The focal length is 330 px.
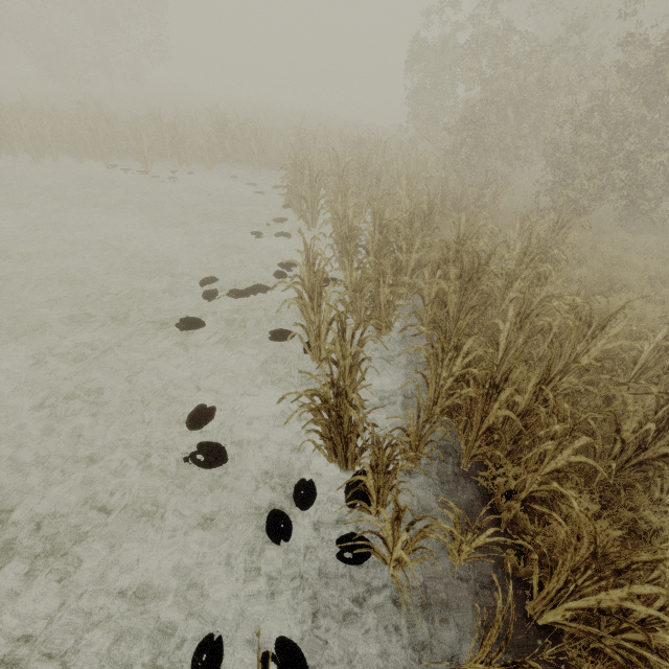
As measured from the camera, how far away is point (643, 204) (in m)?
10.3

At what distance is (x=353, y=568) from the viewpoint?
350 centimetres

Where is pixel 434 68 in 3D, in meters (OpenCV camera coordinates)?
(4.45, -11.86, 14.91)

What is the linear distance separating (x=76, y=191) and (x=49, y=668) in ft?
43.9

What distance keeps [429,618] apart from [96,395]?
534 centimetres

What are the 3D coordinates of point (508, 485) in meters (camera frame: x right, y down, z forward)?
(1.94, 1.68, 3.73)

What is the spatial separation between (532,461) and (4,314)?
30.5 ft

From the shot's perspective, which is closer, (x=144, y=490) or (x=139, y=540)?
(x=139, y=540)

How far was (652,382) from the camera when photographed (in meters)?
4.79

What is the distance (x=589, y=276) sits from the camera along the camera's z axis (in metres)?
7.45

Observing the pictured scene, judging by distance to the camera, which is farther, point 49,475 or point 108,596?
point 49,475

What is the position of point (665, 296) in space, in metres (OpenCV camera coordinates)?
(7.51, -0.87, 7.59)

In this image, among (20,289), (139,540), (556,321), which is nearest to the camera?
(139,540)

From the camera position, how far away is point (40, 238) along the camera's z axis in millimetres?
8961

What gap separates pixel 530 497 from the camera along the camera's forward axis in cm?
402

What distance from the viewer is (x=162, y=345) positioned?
6.17 m

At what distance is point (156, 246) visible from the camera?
9.10 meters

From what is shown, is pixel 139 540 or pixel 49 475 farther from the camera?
pixel 49 475

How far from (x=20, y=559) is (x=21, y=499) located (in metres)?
0.75

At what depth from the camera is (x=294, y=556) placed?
3611mm

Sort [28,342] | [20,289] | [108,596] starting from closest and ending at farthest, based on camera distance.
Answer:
1. [108,596]
2. [28,342]
3. [20,289]

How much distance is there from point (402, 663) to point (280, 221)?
9.99 m
